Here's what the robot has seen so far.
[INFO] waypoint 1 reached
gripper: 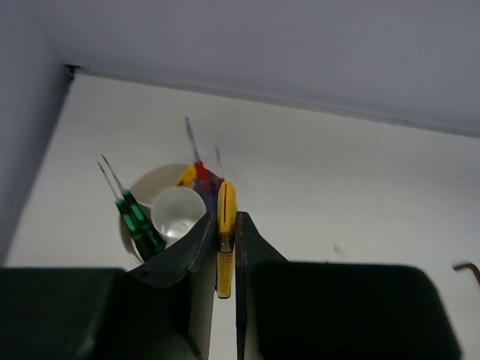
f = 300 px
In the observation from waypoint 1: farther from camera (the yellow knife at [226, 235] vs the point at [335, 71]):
the point at [335, 71]
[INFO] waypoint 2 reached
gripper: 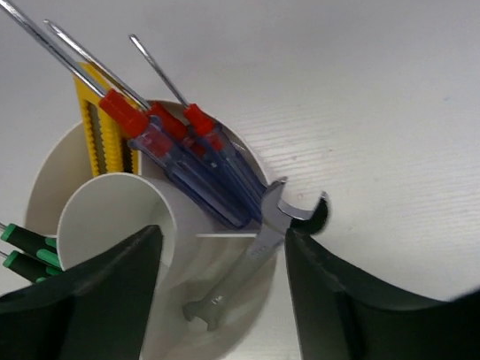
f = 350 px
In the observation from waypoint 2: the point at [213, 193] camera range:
18 cm
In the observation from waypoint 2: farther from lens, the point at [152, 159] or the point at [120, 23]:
the point at [120, 23]
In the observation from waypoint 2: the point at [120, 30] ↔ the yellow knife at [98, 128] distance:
17 cm
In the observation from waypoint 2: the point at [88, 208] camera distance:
16 cm
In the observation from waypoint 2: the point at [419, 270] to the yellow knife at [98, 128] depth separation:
6 cm
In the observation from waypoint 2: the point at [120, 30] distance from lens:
30 cm
